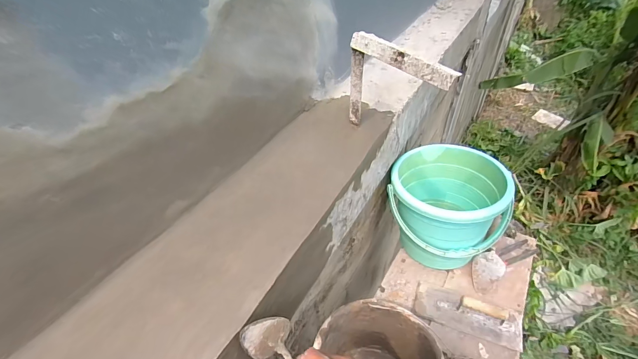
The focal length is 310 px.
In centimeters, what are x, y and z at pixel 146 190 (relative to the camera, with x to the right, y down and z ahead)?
(-24.6, 1.6, 44.7)

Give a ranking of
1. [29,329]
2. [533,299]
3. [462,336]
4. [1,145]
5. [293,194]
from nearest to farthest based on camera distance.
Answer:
[1,145] < [29,329] < [293,194] < [462,336] < [533,299]

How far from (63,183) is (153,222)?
0.440 feet

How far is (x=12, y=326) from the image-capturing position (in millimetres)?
360

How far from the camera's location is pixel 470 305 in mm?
794

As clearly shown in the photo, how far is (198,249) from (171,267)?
0.044 metres

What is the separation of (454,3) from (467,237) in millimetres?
997

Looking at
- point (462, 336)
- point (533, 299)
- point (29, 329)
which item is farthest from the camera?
point (533, 299)

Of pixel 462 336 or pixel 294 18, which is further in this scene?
pixel 462 336

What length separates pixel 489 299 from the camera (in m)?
0.856

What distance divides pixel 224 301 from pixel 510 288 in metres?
0.804

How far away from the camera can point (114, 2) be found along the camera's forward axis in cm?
33.1

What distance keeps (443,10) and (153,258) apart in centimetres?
134.1

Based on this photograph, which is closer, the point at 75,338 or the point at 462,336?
the point at 75,338

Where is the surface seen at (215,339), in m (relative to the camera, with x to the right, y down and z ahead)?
(-0.130, 0.200, 0.393)

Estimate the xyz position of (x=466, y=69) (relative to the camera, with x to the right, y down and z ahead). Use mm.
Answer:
(736, -549, 1571)

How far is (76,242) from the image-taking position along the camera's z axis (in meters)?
0.395

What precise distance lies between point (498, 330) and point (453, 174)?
44.6 centimetres

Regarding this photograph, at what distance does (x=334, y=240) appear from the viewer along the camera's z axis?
0.633m

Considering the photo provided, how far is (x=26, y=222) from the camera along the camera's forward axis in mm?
341

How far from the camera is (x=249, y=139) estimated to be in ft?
1.927

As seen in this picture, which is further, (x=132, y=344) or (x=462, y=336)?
(x=462, y=336)

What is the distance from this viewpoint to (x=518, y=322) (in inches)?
31.62
